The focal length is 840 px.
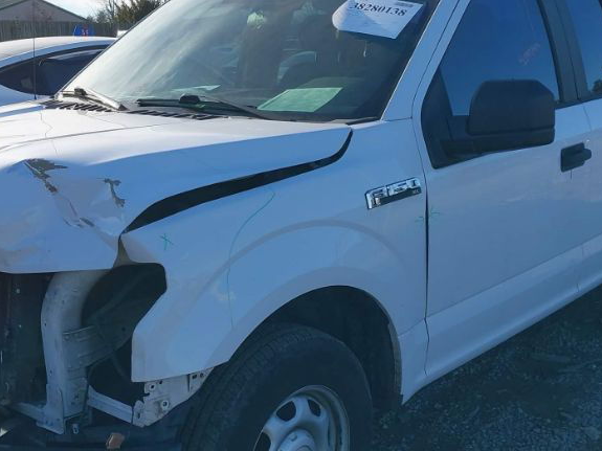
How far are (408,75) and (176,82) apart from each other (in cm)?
101

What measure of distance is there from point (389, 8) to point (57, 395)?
6.72 feet

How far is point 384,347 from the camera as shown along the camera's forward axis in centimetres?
311

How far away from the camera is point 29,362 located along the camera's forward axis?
7.61 feet

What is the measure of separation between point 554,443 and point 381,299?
1467mm

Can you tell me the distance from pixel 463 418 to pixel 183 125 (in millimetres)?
2107

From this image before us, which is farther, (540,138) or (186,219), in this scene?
(540,138)

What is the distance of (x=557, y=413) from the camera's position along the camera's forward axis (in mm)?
4145

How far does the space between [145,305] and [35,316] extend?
0.31 m

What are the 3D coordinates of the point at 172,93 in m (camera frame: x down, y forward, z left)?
(-0.55, 3.49, 0.54)

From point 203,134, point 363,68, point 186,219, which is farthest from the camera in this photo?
point 363,68

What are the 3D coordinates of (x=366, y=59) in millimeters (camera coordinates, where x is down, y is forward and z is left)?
(-649, 3313, -256)

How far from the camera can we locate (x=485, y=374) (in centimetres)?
461

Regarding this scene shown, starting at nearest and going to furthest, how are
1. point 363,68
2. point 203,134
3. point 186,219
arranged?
point 186,219, point 203,134, point 363,68

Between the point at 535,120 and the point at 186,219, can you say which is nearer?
the point at 186,219

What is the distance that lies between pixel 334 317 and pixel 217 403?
2.62ft

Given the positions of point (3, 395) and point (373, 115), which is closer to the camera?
point (3, 395)

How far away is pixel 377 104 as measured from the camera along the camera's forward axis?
10.2 feet

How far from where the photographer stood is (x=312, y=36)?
351cm

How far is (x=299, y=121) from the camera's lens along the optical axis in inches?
121

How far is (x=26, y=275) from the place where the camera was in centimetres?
230

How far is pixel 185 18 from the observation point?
401 centimetres

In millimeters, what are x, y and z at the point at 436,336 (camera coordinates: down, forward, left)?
(437, 3295, -530)
